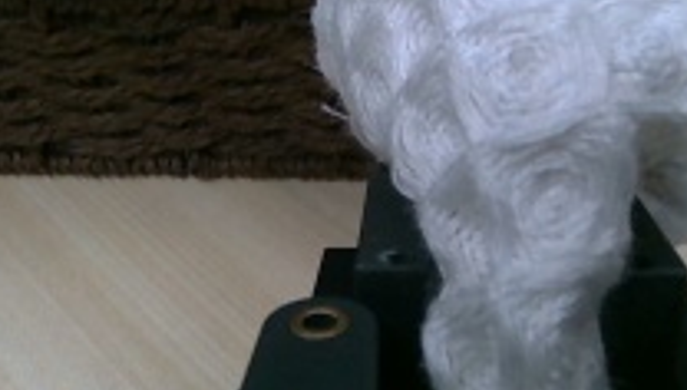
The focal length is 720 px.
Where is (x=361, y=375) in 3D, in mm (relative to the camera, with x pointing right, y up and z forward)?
(2, -16, 65)

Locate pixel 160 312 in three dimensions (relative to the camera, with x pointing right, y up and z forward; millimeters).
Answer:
(-48, -31, 198)

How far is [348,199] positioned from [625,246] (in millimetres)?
146

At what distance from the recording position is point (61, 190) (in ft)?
0.731

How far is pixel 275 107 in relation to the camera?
194 millimetres

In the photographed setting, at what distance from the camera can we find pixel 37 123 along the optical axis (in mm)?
208

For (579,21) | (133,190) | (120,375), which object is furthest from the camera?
(133,190)

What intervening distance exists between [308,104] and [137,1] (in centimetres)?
4.9

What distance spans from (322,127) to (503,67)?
13.2cm

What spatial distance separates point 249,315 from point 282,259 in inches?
0.71

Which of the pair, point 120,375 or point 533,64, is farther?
point 120,375

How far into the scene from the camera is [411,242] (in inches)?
3.21

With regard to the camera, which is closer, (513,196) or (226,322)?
(513,196)

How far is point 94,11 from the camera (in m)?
0.168

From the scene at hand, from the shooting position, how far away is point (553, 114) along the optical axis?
0.212 ft

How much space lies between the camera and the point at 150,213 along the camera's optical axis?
21.5 cm

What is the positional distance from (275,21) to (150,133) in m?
0.058

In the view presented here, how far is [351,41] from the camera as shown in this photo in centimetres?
7.9

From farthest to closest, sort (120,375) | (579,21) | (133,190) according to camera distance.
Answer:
1. (133,190)
2. (120,375)
3. (579,21)

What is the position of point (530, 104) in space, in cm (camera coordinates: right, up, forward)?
(1.7, 0.8, 6.5)

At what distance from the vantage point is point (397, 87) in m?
0.075

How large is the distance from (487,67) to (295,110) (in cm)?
12.8
